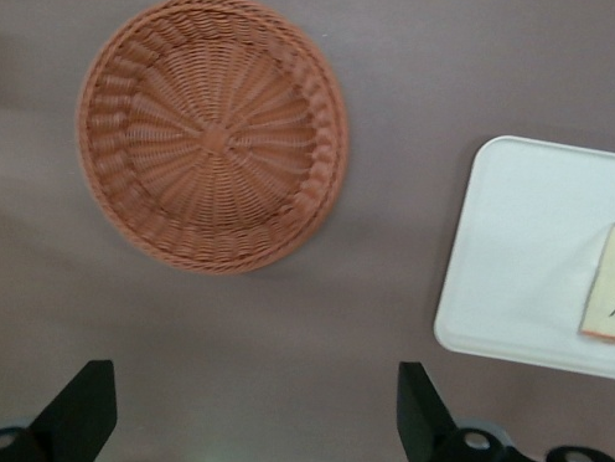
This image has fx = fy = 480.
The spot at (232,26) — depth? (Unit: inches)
Approximately 19.4 in.
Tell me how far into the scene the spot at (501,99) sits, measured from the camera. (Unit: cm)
Approximately 53.2 cm.
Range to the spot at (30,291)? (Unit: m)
Approximately 0.618 m.
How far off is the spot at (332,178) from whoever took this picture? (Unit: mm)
Approximately 504 mm.
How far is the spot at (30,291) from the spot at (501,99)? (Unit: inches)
Approximately 24.6 in.
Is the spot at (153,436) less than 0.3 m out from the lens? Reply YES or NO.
NO.
